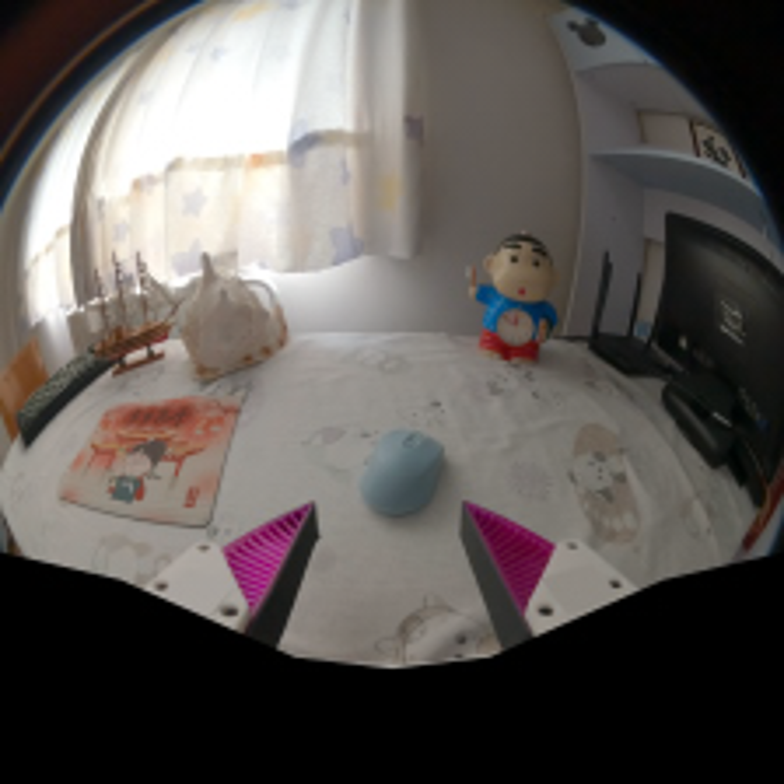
If the image were cropped to keep only x >= width / 2, would the cartoon doll at (519, 316) be cut out?
no
Dragging both straight at the camera, does the small blue-grey mouse at (404, 470) reach it after the cartoon doll at (519, 316)?
no
Counting pixel columns from the left edge, does the cartoon doll at (519, 316) come before the middle column?
no
Which statement about distance from the camera is true: the cartoon doll at (519, 316) is nearer or the small blue-grey mouse at (404, 470) is nearer?
the small blue-grey mouse is nearer
